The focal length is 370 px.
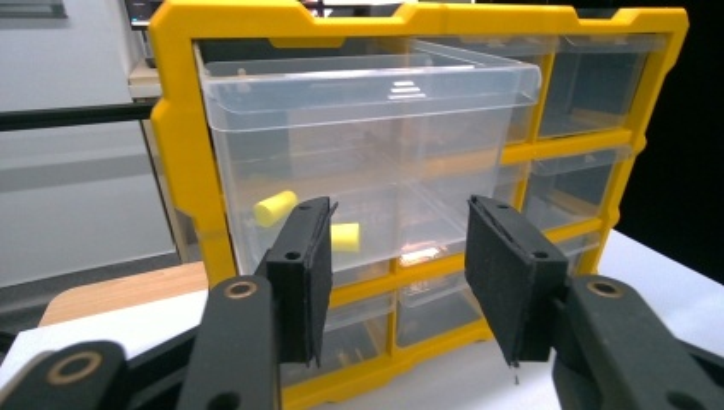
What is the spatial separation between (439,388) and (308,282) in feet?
1.054

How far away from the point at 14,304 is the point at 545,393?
165.5cm

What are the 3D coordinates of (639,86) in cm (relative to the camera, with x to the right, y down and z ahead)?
(24.8, -10.7, 33.0)

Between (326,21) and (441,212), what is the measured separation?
0.117 m

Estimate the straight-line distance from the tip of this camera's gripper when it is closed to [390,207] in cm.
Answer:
4.5

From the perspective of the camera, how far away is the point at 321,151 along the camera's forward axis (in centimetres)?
13.3

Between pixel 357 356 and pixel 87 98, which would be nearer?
pixel 357 356

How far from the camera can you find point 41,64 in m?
1.050

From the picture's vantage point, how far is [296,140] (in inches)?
5.02

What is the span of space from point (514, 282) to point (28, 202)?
1575mm

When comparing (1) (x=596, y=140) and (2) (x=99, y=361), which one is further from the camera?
(1) (x=596, y=140)

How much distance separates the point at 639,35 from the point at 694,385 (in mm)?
337

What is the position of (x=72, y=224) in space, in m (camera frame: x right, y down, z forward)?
(-1.005, 0.067, 1.272)

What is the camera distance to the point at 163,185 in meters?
1.356

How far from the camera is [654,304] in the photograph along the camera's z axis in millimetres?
442

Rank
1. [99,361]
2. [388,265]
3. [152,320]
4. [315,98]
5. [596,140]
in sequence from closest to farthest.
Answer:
1. [99,361]
2. [315,98]
3. [388,265]
4. [596,140]
5. [152,320]

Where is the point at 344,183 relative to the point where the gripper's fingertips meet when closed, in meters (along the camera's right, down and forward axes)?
(-0.017, -0.016, 0.031)

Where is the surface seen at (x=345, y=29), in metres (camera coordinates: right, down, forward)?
(-0.009, -0.094, 0.197)

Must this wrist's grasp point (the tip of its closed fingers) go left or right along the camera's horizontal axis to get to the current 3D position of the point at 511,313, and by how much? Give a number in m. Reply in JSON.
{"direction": "right", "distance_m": 0.022}

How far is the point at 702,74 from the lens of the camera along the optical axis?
79.8 centimetres

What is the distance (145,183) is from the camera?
51.98 inches

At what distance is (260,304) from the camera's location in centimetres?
6.5

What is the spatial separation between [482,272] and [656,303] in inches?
19.21

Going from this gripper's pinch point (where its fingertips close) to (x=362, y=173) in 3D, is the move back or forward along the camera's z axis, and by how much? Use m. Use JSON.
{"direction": "forward", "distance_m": 0.032}

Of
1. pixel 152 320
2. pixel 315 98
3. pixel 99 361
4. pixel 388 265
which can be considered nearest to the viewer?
pixel 99 361

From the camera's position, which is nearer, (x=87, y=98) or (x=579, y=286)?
(x=579, y=286)

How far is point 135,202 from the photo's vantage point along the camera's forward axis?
132.8 cm
